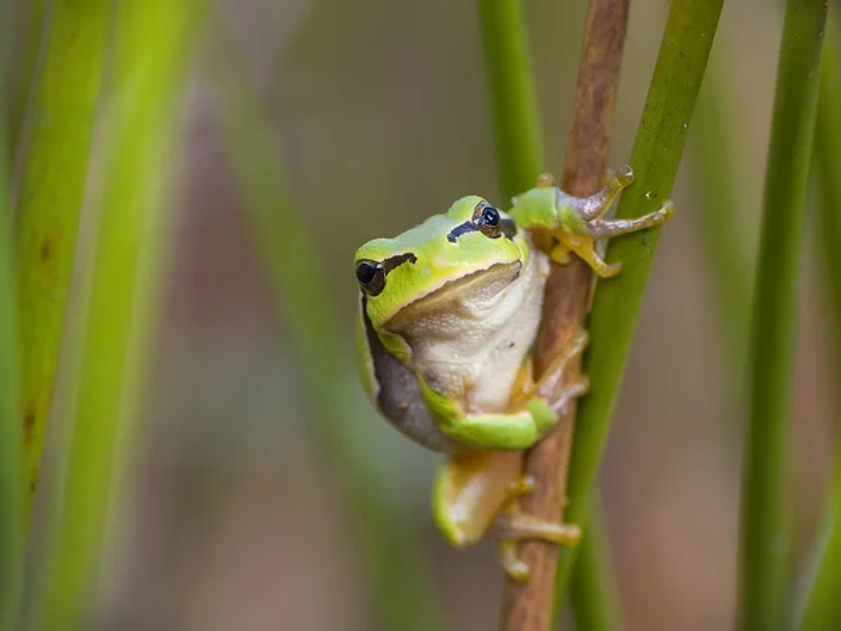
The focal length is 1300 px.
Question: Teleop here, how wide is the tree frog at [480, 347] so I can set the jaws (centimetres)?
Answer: about 2.4 centimeters

